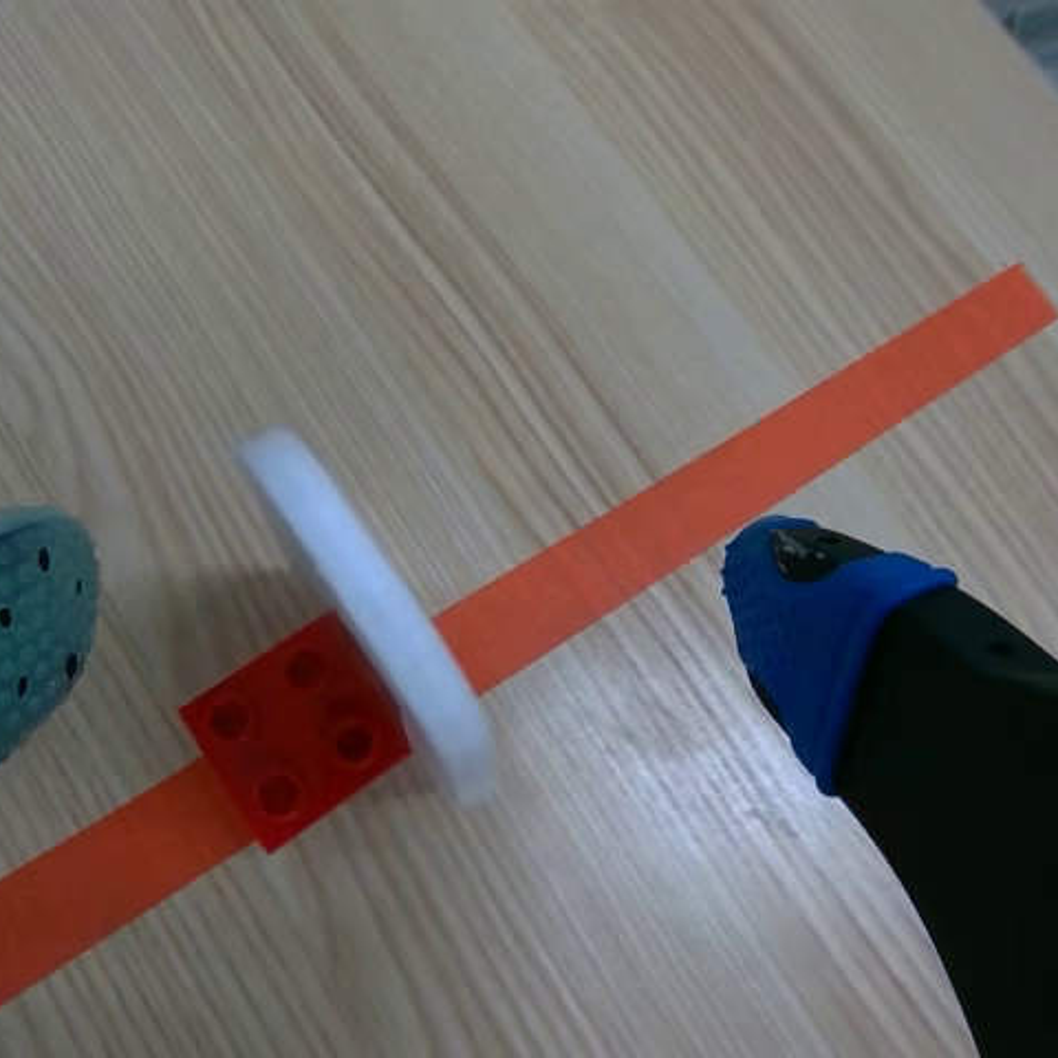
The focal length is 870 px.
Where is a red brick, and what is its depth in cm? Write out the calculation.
Location: (296, 730)
Endpoints: (220, 784), (378, 679)
Size in pixels = sqrt((378 - 220)**2 + (784 - 679)**2) = 190 px
Actual size ~ 3.6 cm
Depth = focal length * actual size / size in pixels = 870 * 3.6 / 190 = 16.5 cm
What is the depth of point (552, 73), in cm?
25.7
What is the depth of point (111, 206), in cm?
21.7
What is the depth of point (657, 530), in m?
0.218
